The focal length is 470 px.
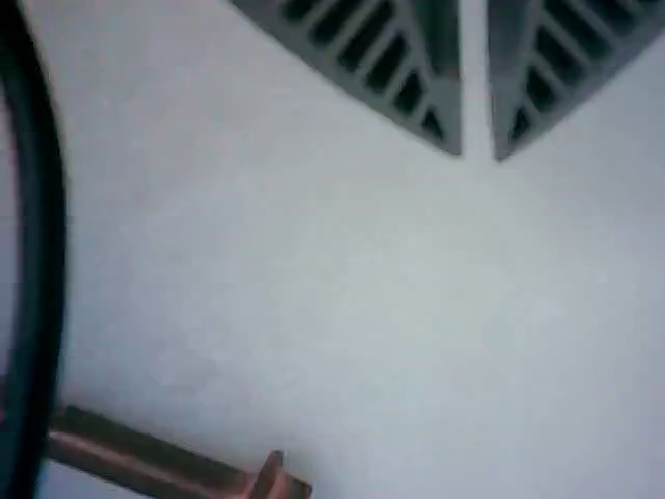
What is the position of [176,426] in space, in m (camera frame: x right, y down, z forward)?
(-0.046, 0.058, 0.149)

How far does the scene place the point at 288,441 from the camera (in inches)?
5.96

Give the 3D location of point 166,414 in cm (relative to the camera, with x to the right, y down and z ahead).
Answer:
(-4.9, 5.4, 15.0)

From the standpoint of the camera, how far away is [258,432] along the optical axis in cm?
15.1

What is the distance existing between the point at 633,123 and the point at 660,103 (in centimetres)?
1.9

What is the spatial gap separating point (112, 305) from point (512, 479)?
5.66 inches

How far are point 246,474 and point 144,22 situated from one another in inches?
6.84

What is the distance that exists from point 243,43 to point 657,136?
0.177 metres

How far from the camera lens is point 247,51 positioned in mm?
193

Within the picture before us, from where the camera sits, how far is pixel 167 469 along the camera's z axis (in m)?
0.142

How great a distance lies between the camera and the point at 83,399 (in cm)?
14.9

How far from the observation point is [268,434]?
0.151 m

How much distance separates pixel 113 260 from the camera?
0.163 m

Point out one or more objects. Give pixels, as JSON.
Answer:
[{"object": "black cable", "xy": [26, 240]}]

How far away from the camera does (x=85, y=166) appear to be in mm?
172
